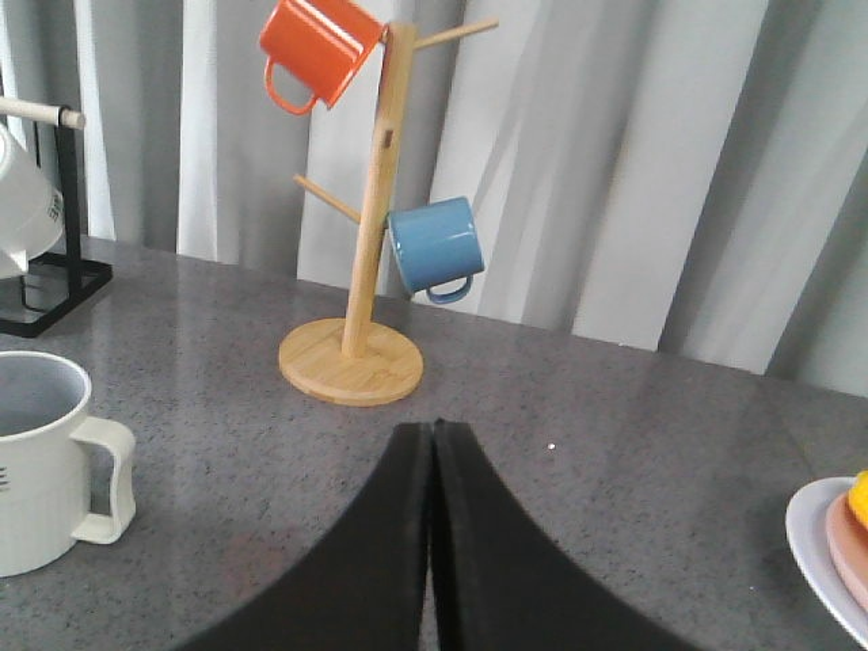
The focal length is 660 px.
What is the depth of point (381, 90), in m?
0.49
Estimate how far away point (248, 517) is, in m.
0.43
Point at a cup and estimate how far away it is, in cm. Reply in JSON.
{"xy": [49, 430], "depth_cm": 33.3}
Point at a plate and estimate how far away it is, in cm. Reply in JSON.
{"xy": [809, 505], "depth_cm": 48.5}
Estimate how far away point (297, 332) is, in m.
0.62
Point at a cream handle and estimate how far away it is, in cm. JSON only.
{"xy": [101, 529], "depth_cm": 38.4}
